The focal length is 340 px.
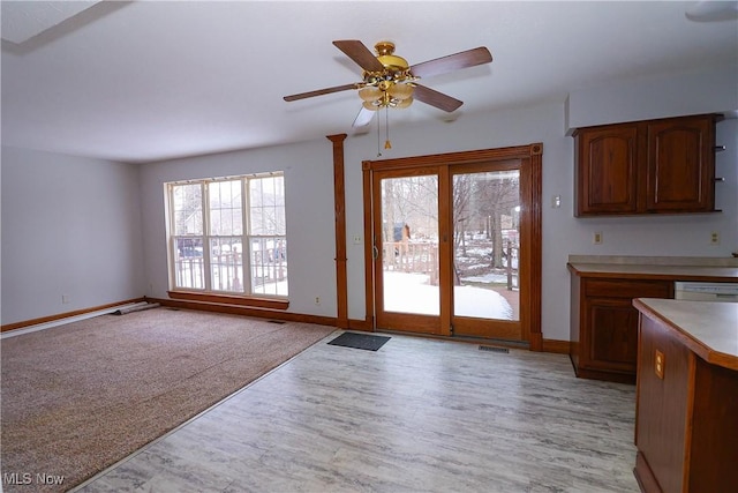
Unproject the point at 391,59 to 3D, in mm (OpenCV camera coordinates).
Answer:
(123, -1023, 1867)

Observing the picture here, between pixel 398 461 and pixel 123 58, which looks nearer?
pixel 398 461

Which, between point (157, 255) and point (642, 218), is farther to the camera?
point (157, 255)

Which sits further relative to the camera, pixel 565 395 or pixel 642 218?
pixel 642 218

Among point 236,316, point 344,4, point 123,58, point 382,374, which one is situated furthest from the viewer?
point 236,316

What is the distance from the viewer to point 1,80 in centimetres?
250

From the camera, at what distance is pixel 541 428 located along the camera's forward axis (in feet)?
7.11

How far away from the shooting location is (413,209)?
399cm

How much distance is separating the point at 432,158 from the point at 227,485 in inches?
131

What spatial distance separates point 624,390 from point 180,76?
163 inches

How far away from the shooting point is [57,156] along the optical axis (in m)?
4.76

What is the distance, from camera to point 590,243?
128 inches

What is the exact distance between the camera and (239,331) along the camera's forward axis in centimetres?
423

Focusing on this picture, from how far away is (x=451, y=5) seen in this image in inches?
71.2

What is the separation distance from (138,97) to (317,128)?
1712mm

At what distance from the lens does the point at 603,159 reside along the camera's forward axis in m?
2.96

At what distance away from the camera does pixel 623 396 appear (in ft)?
8.34

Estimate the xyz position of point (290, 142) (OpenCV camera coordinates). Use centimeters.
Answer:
(-105, -138, 453)

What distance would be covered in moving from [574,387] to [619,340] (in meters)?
0.52

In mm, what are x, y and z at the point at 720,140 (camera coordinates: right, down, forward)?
(2924, -884, 2840)

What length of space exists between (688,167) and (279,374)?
3.81 metres

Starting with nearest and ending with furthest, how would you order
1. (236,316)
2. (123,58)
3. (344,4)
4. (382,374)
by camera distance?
(344,4) → (123,58) → (382,374) → (236,316)

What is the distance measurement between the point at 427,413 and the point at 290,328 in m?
2.45
